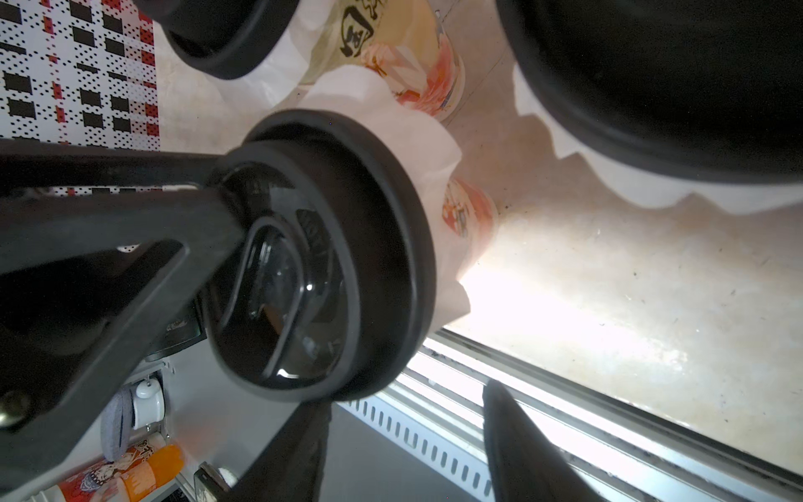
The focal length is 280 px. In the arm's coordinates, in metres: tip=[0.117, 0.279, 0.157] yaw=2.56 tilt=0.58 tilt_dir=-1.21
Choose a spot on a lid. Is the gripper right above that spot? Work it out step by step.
Lid: pixel (221, 35)
Going straight down, the gripper lands at: (494, 288)
Gap right in the image ≈ -0.055 m
Gap up in the image ≈ 0.112 m
Image right, in the arm's axes = (cos(yaw), sin(yaw)) = (cos(2.56), sin(2.56)) = (-0.836, 0.549)
Image up, in the arm's axes = (-sin(yaw), cos(yaw)) = (-0.549, -0.836)
Move = gap right * image right + gap up * image up = -0.055 * (-0.836, 0.549) + 0.112 * (-0.549, -0.836) = (-0.016, -0.124) m
New position = tip + move = (0.117, 0.279) + (-0.016, -0.124) = (0.101, 0.155) m
Distance to move = sqrt((-0.016)^2 + (-0.124)^2) = 0.125 m
Lined up (within 0.02 m)? 0.125 >= 0.02, so no
